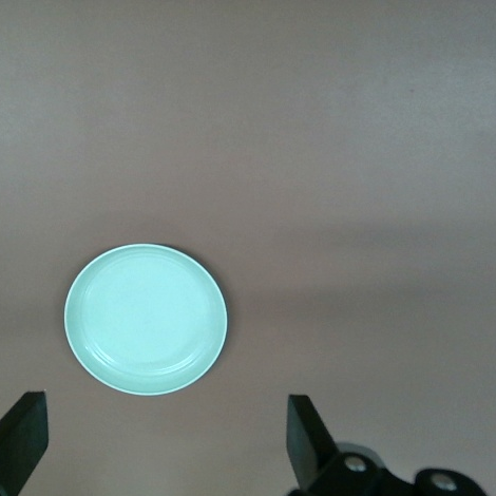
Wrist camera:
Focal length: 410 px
On which side, left or right, of the fingers is the green plate seen at column 146, row 319? Answer in a sentence.
Aligning the TCP with the green plate seen at column 146, row 319 requires a shift to the left.
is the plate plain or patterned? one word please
plain
depth of the green plate seen at column 146, row 319
Use cm. Answer in a sentence.
The green plate seen at column 146, row 319 has a depth from the camera of 51.9 cm.
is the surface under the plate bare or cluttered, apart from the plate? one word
bare
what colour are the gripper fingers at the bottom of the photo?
black
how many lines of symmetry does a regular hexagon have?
a regular hexagon has six lines of symmetry.
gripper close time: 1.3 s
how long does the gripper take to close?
1.3 seconds
